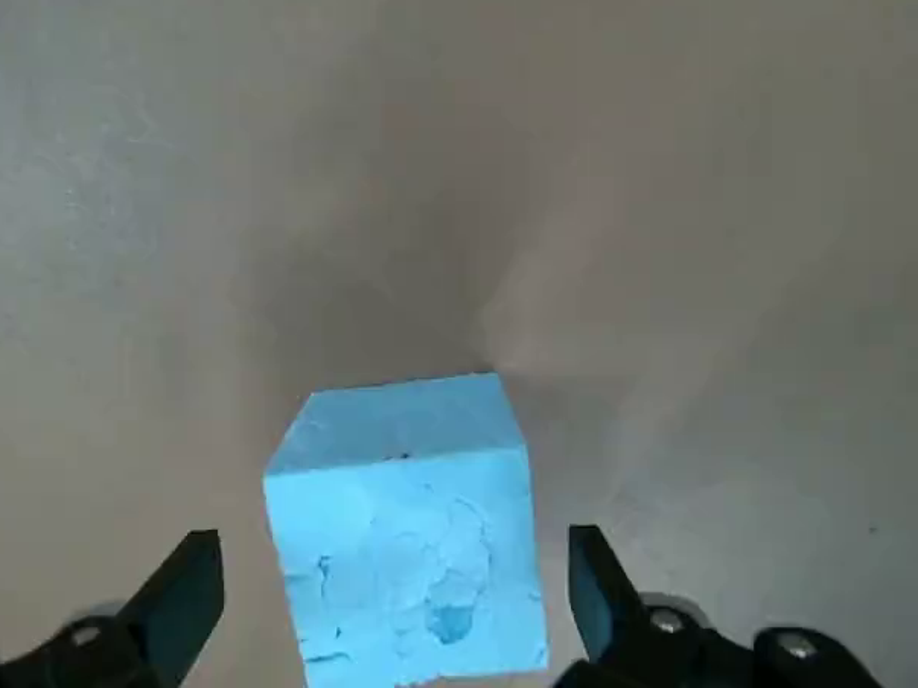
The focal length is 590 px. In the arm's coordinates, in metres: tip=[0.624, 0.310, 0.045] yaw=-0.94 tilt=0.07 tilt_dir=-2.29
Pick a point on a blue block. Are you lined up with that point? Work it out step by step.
Blue block: at (410, 565)
Where the gripper would land: (400, 531)
Error right in the picture ≈ 0.003 m
Error up in the picture ≈ 0.004 m
Picture right, in the arm's axes = (cos(yaw), sin(yaw)) = (cos(-0.94), sin(-0.94)) = (0.590, -0.808)
Picture up, in the arm's axes = (-sin(yaw), cos(yaw)) = (0.808, 0.590)
Move = error right * picture right + error up * picture up = 0.003 * (0.590, -0.808) + 0.004 * (0.808, 0.590) = (0.005, 0.000) m
Goal = tip + move = (0.624, 0.310) + (0.005, 0.000) = (0.629, 0.310) m
Length of the move = sqrt(0.005^2 + 0.000^2) = 0.005 m
Lined up (within 0.02 m)? 0.005 < 0.02, so yes
